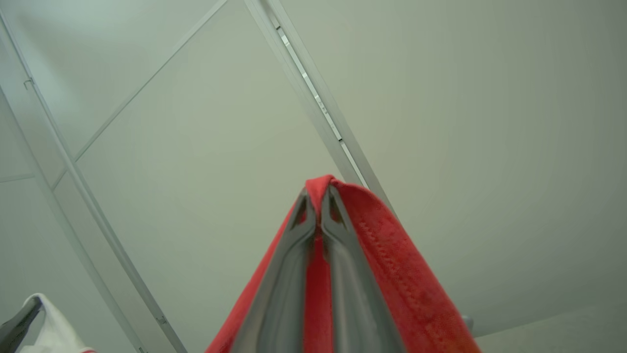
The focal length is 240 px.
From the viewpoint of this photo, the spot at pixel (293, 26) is 62.5 cm away.
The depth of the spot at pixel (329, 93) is 62.3 cm.
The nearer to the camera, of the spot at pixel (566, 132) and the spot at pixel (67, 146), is the spot at pixel (566, 132).
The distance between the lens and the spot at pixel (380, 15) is 55.6 cm.
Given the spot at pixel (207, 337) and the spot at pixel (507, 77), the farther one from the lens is the spot at pixel (207, 337).
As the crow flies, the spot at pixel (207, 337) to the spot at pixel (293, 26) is 111.1 cm.
